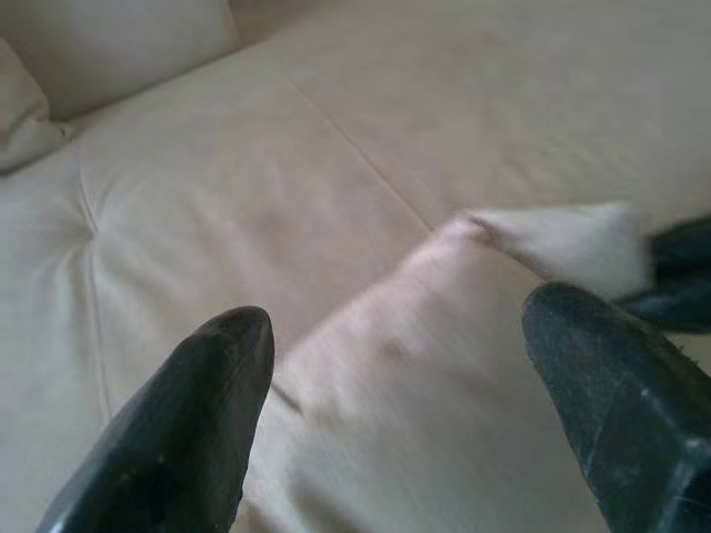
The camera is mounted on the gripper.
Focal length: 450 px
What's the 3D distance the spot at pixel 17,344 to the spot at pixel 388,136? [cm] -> They're about 37.8 cm apart.
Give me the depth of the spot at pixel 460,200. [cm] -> Roughly 38.3 cm from the viewpoint.
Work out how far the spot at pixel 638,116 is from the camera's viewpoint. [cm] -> I'd estimate 41.1 cm.
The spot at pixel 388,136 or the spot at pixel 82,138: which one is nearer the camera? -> The spot at pixel 388,136 is closest.
